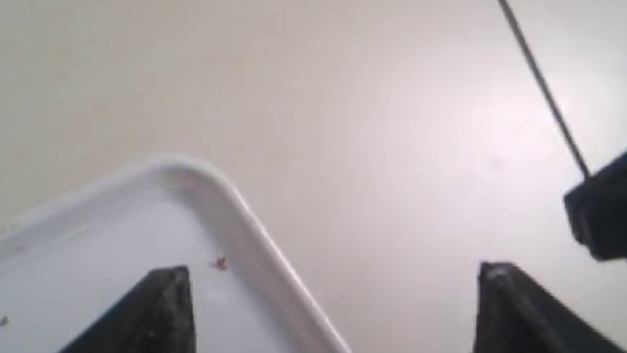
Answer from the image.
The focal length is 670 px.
Question: how far ahead along the gripper direction is the tray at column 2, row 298
Answer: 107 mm

Question: The thin grey metal skewer: how far in front of the fingers, along the direction the hand points?
Answer: 342 mm

Question: In order to align with the tray, should the arm translate left or right?
Answer: left

Question: Which way should the end effector shift to line up with the thin grey metal skewer, left or right?
Answer: right

